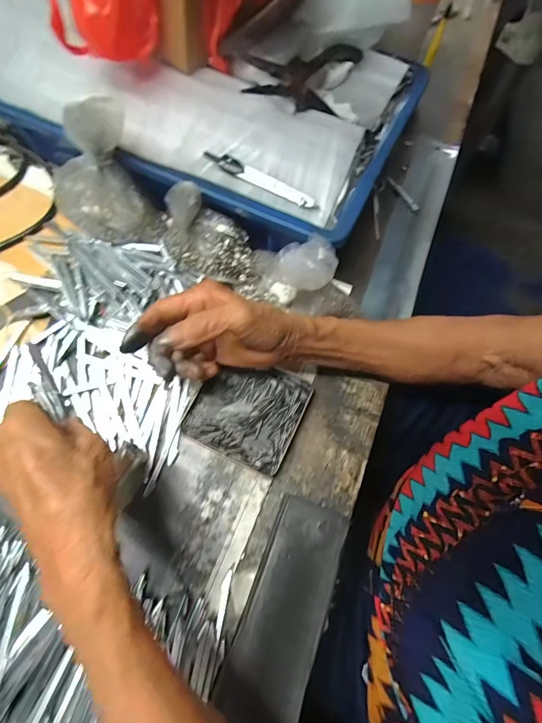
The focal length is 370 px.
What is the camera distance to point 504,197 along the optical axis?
1236 mm

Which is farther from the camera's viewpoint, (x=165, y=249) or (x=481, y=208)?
(x=481, y=208)

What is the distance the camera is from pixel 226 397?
346mm

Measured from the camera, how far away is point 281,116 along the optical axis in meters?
0.340

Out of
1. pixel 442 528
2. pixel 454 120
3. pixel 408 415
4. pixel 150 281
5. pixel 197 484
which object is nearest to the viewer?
pixel 442 528

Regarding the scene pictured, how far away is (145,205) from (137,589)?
35.1 cm

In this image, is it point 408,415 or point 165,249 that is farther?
point 408,415

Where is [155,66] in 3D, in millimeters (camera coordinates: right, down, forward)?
(-113, -291, 359)

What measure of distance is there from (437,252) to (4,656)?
1276 mm

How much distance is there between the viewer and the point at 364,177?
1.153 ft

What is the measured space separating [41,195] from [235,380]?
32.4 centimetres

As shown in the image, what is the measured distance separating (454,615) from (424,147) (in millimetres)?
513

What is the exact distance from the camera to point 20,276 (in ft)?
1.255

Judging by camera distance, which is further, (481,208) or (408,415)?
(481,208)

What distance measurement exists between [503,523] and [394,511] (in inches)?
5.52

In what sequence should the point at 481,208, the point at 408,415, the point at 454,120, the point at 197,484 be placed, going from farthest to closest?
the point at 481,208 → the point at 454,120 → the point at 408,415 → the point at 197,484

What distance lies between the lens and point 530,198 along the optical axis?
1264mm

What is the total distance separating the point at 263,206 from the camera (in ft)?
1.085

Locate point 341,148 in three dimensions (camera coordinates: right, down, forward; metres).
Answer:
(0.063, -0.191, 0.329)

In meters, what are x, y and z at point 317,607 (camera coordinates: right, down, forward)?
(0.036, 0.190, 0.282)

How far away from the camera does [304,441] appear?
0.334m

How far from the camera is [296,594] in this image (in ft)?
0.929

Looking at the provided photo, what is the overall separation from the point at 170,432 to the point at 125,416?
4.3 cm
